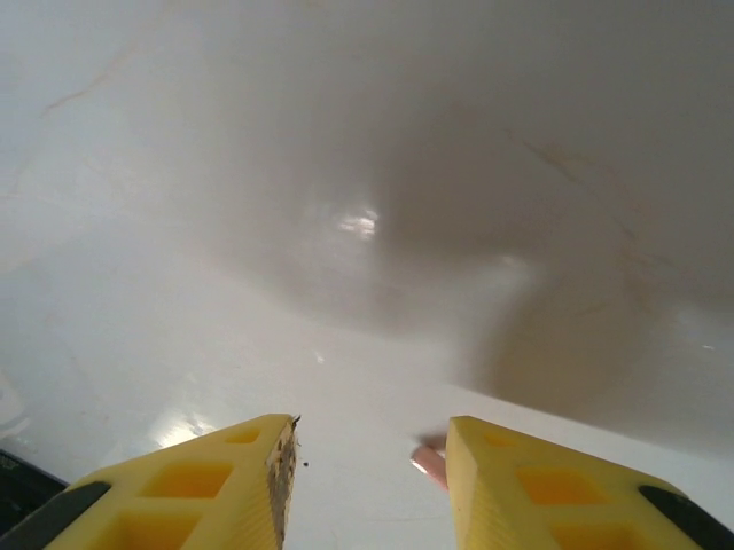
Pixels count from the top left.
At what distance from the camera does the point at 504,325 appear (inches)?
3.5 inches or so.
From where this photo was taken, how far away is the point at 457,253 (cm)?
That's 8.5 centimetres.
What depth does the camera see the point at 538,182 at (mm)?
Roughly 72 millimetres.
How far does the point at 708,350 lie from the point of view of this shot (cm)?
That's 7.6 centimetres.
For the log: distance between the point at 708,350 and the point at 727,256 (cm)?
I get 1.8 centimetres.
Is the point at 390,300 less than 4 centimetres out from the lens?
no
